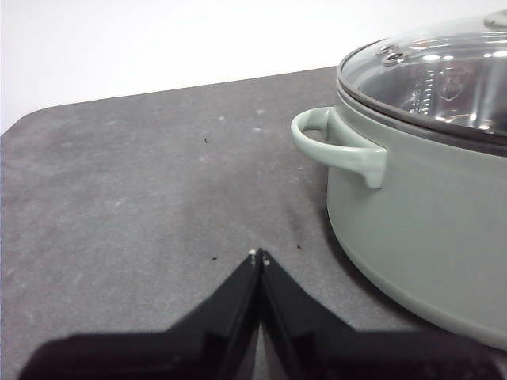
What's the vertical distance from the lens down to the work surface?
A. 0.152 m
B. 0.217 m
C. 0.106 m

B. 0.217 m

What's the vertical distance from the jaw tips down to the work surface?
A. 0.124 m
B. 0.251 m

A. 0.124 m

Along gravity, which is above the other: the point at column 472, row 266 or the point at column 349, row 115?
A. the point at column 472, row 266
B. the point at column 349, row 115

B. the point at column 349, row 115

